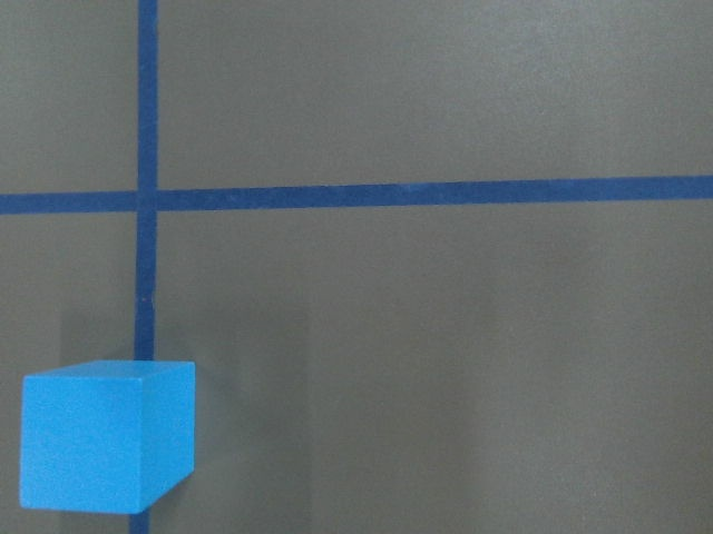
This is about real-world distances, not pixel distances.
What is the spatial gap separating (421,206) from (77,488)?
18.0cm

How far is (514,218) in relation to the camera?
22.9 centimetres

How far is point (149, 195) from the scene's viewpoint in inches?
9.81

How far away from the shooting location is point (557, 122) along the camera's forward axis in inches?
9.00

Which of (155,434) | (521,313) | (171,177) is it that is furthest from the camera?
(171,177)

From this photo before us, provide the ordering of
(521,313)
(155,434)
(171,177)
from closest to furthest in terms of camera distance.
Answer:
(155,434) < (521,313) < (171,177)

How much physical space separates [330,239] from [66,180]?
0.136 meters

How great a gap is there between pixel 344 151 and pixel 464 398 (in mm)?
125

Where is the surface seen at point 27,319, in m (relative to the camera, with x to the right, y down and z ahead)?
(-0.163, 0.027, 0.254)

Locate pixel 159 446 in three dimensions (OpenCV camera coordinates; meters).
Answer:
(-0.080, 0.074, 0.208)

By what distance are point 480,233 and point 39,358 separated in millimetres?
221

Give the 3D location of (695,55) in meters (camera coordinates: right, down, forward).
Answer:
(0.148, -0.092, 0.223)

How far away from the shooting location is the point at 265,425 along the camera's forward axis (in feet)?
0.779

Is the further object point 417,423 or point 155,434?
point 417,423

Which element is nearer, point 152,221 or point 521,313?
point 521,313

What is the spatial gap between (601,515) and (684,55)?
20.3cm

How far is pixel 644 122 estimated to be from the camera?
8.83 inches

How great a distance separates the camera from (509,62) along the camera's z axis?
0.762ft

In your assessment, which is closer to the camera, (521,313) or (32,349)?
(521,313)

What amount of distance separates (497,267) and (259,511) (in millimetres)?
156

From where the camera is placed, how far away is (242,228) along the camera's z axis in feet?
0.797

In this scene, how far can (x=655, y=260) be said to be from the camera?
221mm

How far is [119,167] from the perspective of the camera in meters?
0.252
